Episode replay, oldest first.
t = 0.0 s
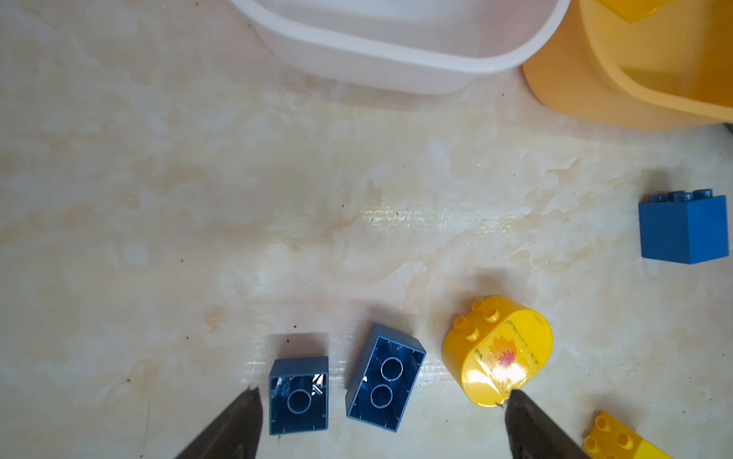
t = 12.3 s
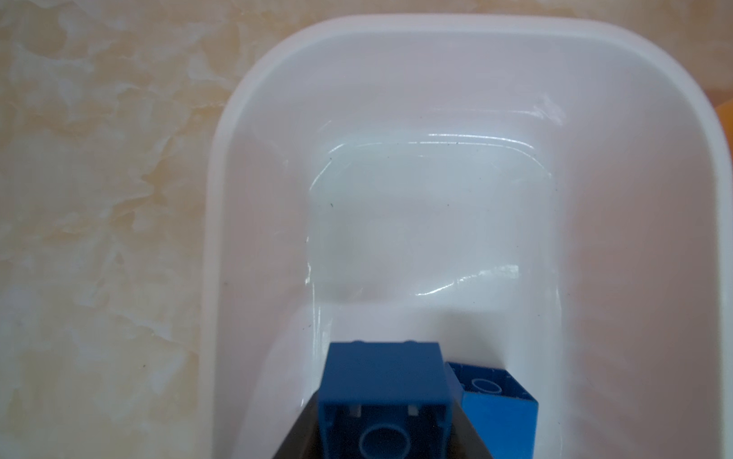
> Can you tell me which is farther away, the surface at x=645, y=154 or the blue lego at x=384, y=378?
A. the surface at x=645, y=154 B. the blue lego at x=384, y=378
A
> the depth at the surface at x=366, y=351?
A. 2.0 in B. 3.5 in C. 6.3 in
B
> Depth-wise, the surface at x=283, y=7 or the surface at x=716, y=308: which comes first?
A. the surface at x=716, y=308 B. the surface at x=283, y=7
A
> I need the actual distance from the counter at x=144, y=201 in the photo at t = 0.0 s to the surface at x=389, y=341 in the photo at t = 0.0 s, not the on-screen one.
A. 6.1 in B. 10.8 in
A
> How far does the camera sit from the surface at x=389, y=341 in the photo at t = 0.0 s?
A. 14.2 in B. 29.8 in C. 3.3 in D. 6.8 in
D
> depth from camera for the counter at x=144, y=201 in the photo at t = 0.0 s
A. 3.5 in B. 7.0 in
B
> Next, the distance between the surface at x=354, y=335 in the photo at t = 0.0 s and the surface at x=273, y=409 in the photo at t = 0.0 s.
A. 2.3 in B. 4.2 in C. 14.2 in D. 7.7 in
A
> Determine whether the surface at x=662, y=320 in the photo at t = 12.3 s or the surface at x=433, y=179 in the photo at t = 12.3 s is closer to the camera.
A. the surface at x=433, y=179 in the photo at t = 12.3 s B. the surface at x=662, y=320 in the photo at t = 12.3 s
B
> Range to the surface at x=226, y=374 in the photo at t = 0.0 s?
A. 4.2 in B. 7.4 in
B
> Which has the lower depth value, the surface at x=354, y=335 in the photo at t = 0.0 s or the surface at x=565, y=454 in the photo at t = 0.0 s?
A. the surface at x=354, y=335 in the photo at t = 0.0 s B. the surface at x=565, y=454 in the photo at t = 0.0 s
B
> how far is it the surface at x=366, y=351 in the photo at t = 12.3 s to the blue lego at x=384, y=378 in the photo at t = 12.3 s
0.4 in
